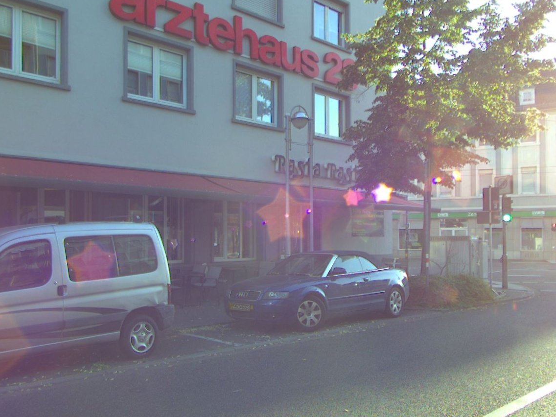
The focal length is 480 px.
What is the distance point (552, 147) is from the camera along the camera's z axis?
40.2 meters

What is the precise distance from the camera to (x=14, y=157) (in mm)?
8969

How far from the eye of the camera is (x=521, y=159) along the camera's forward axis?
134 ft

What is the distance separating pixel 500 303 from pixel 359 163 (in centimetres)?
492

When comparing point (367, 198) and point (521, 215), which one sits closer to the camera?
point (367, 198)

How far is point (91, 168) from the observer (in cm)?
970

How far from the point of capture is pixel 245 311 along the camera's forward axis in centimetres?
832

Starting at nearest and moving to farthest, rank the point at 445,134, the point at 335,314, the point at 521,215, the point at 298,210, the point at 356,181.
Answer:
1. the point at 335,314
2. the point at 445,134
3. the point at 356,181
4. the point at 298,210
5. the point at 521,215

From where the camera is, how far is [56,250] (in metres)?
5.41

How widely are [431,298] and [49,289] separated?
9.00 m

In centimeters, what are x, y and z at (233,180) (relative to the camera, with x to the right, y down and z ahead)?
(-119, -70, 1260)

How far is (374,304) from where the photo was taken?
32.4 ft

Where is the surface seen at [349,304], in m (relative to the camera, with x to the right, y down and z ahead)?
(1.31, 1.74, 9.20)

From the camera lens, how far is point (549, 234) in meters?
39.9

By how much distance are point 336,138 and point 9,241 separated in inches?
511

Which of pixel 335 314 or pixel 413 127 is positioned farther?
pixel 413 127

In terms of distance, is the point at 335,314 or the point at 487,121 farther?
the point at 487,121

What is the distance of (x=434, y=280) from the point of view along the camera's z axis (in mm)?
11989

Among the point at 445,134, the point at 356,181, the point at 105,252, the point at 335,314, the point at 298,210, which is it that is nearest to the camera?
the point at 105,252

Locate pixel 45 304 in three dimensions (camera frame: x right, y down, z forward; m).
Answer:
(-2.65, 1.05, 5.18)

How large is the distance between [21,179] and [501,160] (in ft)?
132

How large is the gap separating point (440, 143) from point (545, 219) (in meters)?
30.9

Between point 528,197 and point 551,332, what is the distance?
35757 mm
